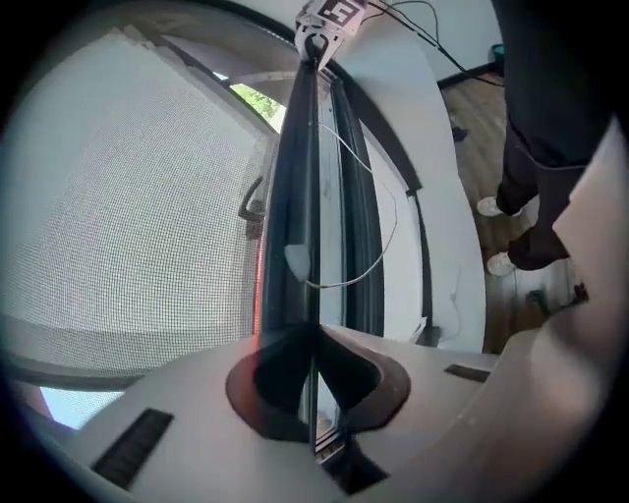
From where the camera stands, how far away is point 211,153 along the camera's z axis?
0.316 meters

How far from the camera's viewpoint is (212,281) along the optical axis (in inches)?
12.27

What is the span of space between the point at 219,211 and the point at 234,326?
30.6cm

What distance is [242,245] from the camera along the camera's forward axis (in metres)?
0.393

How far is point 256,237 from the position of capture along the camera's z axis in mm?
408

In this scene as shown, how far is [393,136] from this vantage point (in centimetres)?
53.2

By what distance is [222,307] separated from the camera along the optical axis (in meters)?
0.323

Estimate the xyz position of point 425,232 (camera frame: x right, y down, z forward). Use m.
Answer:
(0.690, -0.118, 0.805)

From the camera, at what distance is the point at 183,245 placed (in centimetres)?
26.0

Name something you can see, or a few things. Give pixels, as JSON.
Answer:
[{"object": "thin white cord", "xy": [371, 269]}, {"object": "bar", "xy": [296, 197]}]

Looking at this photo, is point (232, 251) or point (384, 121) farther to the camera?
point (384, 121)

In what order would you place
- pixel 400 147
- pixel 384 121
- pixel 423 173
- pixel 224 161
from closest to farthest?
pixel 224 161, pixel 384 121, pixel 400 147, pixel 423 173

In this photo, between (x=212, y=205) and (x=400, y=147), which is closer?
(x=212, y=205)

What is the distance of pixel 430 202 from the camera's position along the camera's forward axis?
31.29 inches

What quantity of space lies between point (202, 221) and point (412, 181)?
3.579 feet

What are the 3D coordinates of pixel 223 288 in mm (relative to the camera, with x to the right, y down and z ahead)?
(-231, 94, 334)

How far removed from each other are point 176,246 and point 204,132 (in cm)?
32.3

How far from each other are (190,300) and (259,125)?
0.619 metres
